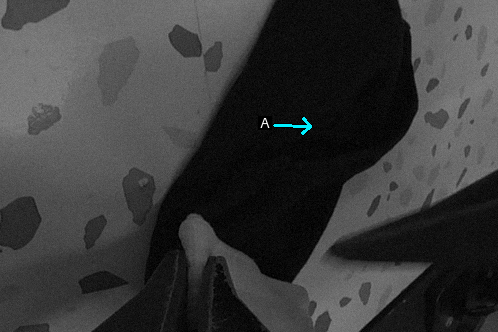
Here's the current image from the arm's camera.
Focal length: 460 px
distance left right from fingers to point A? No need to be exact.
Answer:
right: 4cm
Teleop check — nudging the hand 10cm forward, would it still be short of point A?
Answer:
no
